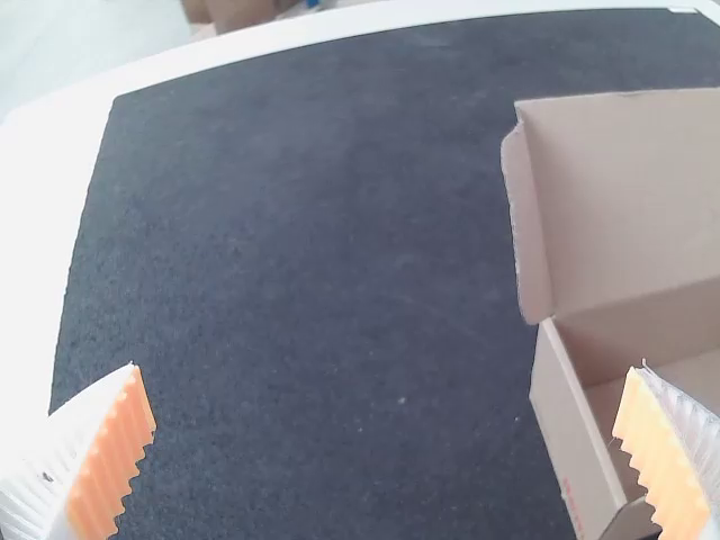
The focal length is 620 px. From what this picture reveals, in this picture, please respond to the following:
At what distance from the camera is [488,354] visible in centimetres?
44.0

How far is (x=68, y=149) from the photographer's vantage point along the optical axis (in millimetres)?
722

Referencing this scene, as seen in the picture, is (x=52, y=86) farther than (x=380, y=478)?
Yes

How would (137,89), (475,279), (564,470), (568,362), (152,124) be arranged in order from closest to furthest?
(568,362), (564,470), (475,279), (152,124), (137,89)

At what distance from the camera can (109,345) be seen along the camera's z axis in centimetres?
47.5

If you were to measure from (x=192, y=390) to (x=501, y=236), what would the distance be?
0.282 meters

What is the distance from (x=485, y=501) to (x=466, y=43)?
63.0cm

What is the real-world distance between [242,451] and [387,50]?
0.587 meters

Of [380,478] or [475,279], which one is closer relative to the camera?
[380,478]

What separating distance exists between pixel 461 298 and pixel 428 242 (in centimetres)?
6.9

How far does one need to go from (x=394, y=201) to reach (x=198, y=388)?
246 millimetres

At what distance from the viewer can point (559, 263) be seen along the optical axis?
13.45 inches

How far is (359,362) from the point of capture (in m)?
0.445

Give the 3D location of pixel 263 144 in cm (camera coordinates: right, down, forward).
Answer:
(-13.5, -14.9, 65.3)

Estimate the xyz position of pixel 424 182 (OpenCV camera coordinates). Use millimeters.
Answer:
(35, -93, 581)

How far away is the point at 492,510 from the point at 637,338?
0.474ft

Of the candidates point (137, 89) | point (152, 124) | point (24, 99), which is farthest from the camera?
point (24, 99)

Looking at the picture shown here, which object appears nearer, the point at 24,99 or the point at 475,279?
the point at 475,279

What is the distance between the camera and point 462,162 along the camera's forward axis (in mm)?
598

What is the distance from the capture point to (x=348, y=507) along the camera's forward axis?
1.204 feet

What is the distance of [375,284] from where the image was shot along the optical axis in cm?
49.7

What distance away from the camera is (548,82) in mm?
701

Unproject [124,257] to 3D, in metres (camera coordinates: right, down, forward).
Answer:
(-0.253, -0.023, 0.550)
